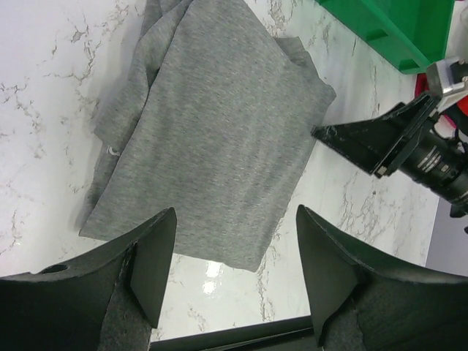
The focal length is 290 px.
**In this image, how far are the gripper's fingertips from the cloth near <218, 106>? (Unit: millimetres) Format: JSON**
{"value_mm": 170}

